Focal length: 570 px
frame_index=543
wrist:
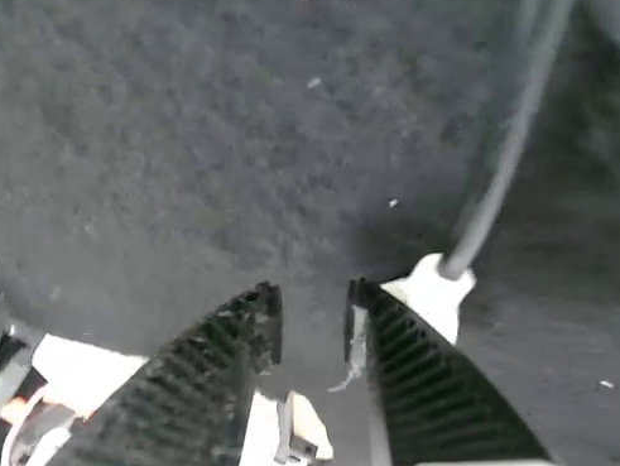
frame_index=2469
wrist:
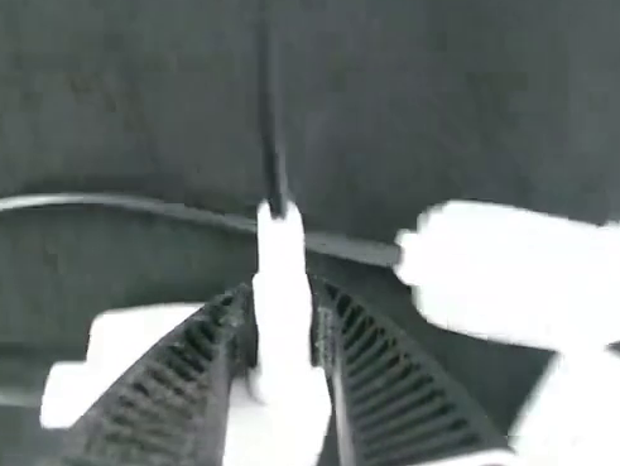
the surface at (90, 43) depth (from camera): 5.2 in
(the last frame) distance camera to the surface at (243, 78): 5.6 in
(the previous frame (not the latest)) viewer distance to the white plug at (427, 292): 4.9 in
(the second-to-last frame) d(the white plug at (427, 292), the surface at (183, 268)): 2.9 in
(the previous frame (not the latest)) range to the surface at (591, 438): 6.6 in
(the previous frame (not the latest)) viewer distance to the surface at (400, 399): 3.8 in
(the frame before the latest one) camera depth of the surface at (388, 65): 3.6 in
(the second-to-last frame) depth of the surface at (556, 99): 3.4 in
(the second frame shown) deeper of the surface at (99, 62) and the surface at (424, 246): the surface at (424, 246)
